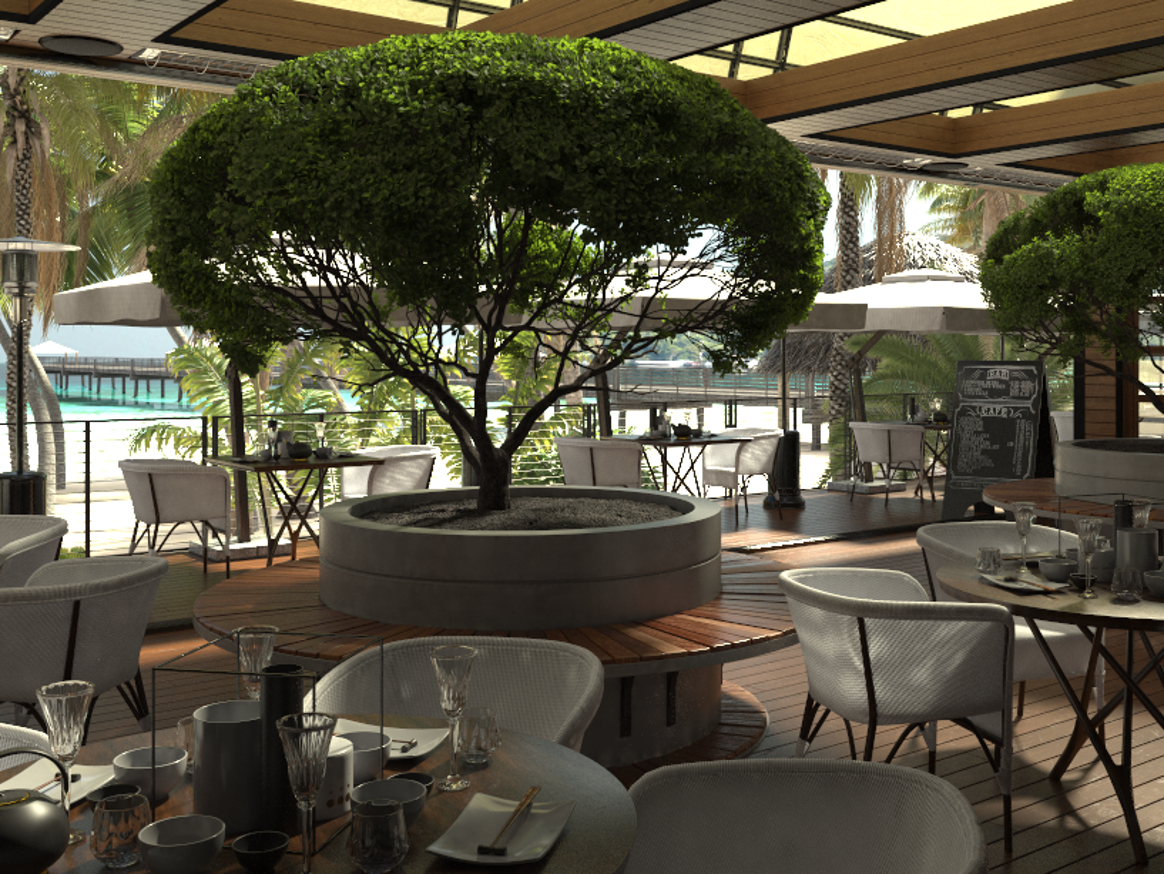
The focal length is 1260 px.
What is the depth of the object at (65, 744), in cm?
190.8
